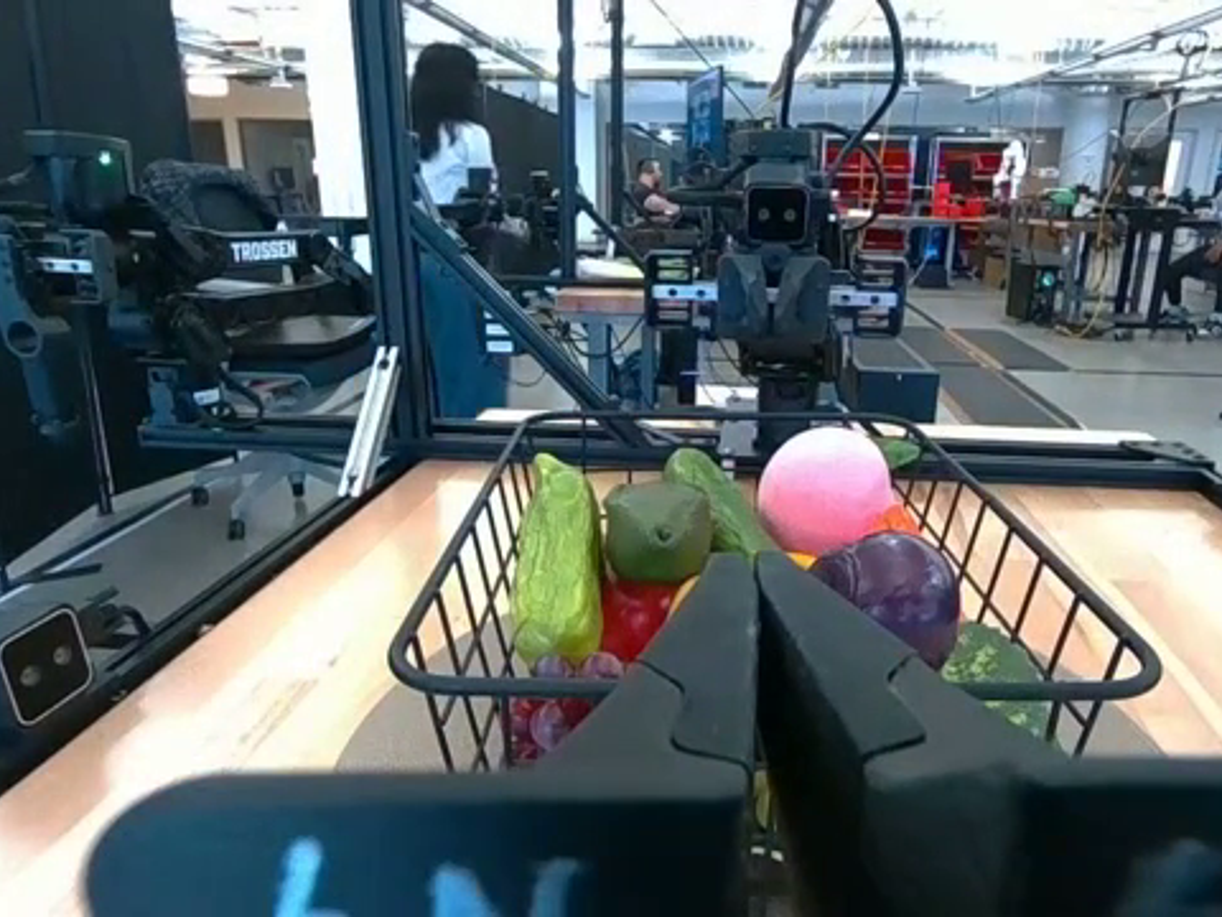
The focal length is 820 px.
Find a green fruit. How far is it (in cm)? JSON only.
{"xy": [660, 526], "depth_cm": 35.1}
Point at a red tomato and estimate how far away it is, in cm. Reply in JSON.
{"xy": [637, 602], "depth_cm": 36.8}
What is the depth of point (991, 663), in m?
0.25
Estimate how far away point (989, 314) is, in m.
6.08
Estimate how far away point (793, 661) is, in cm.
8.3
